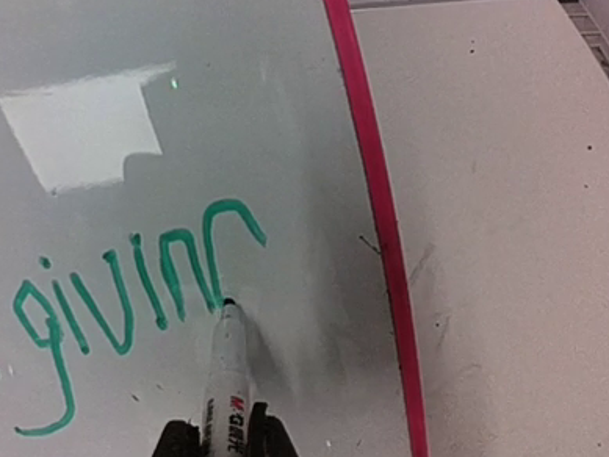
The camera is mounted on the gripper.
<question>Given the surface at 334,108 and the white marker @ 226,396, return the one closer to the camera.</question>
<answer>white marker @ 226,396</answer>
<question>At what distance from the camera does the surface at 130,309 appear? In mm, please.</question>
<answer>144</answer>
<question>the camera and the surface at 312,382 more than 80 millimetres apart? Return a boolean.</question>
<answer>true</answer>
<question>how far away is the surface at 450,423 from the camera in this shot
In mm, please.</question>
<answer>257</answer>
<question>closer one? the surface at 581,64 / the surface at 47,44</question>
<answer>surface at 47,44</answer>
<question>What's the camera's distance to the surface at 601,165? In mm, please.</question>
<answer>331</answer>
<question>How much distance lies between the white marker @ 226,396 and the surface at 450,423, point to point? In mm, please.</question>
<answer>192</answer>
